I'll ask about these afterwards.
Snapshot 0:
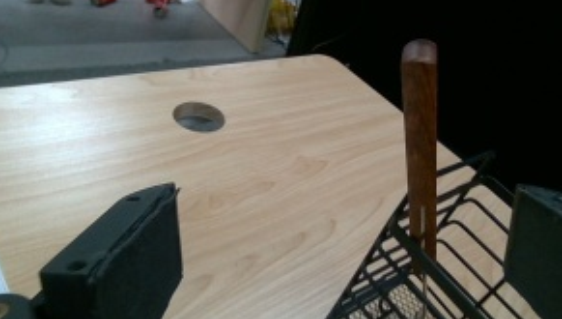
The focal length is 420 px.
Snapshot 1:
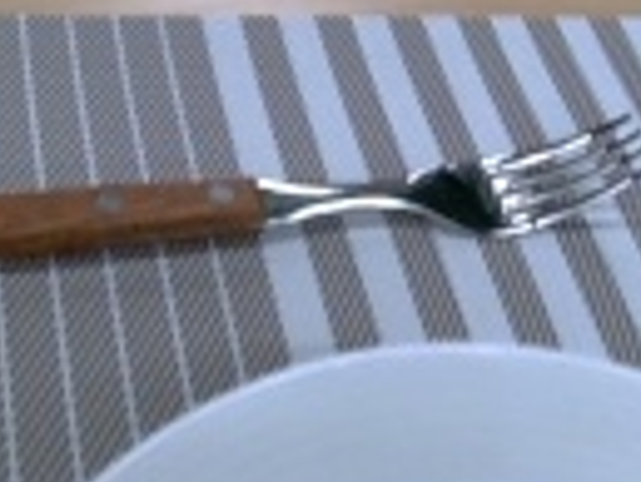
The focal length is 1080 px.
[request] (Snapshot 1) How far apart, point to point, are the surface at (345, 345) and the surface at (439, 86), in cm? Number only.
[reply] 9.6
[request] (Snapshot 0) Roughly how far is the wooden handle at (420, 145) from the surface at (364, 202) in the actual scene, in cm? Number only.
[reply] 24.7
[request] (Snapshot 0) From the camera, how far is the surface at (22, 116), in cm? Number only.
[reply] 35.5
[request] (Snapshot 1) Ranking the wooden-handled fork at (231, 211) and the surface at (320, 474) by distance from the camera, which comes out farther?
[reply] wooden-handled fork at (231, 211)
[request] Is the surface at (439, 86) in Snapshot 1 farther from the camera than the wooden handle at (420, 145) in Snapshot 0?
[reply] Yes
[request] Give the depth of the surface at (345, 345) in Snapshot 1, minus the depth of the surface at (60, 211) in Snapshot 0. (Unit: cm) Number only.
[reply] -4.1
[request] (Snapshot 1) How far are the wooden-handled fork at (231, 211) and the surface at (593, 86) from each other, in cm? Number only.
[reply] 13.3
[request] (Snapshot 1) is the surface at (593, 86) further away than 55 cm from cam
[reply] No
